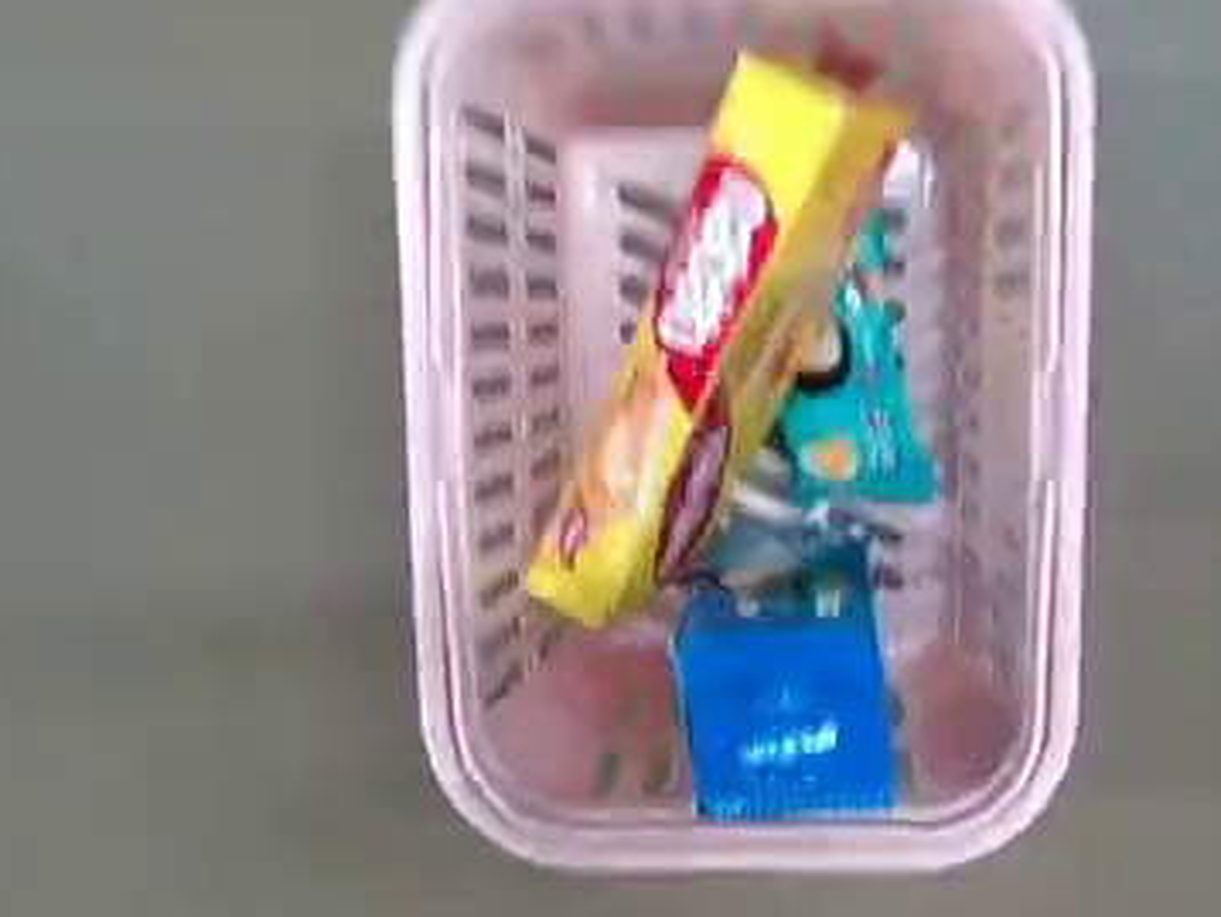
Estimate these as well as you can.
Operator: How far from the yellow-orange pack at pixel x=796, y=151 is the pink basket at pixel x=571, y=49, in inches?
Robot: About 3.7in.
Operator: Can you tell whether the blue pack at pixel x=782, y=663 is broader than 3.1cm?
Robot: Yes
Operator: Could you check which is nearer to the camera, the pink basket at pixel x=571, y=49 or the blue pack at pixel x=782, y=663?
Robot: The blue pack, I think.
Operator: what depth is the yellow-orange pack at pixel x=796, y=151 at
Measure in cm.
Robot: Looks like 39.7cm.
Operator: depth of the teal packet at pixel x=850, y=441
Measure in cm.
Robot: I'd estimate 50.3cm.
